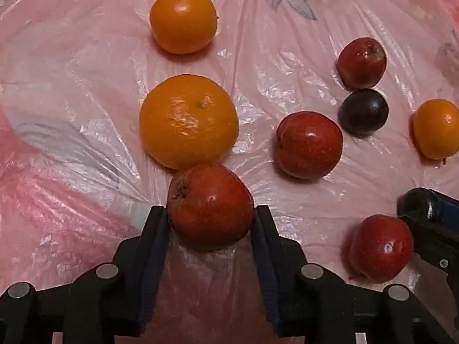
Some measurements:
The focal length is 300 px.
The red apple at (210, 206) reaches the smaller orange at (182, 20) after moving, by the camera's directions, 1.4 cm left, 8.5 cm up and 4.5 cm forward.
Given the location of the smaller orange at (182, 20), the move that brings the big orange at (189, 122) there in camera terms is 0.6 cm left, 5.5 cm up and 2.6 cm forward.
